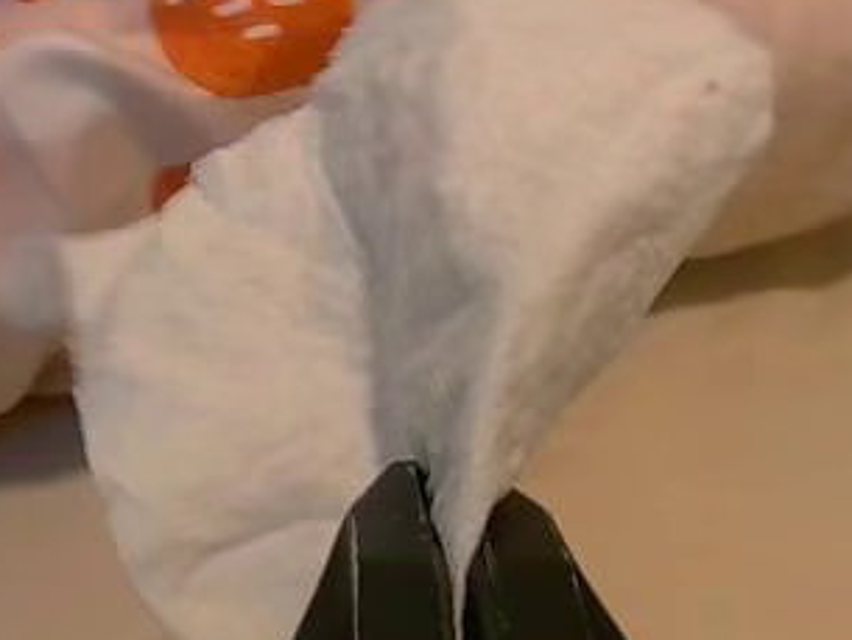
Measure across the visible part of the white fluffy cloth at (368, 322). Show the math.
True span ≈ 8.7 cm
Opposite edges: (116, 530), (731, 25)
Span in the image = √((731 − 116)² + (530 − 25)²) = 796 px
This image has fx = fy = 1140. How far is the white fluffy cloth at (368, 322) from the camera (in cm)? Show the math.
Depth = focal length × true span / span in the image = 1140 × 8.7 / 796 = 12.5 cm
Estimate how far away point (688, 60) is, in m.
0.114
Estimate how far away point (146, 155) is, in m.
0.266
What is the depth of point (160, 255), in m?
0.155
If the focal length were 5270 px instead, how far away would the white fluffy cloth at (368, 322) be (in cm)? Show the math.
Depth = focal length × true span / span in the image = 5270 × 8.7 / 796 = 57.6 cm
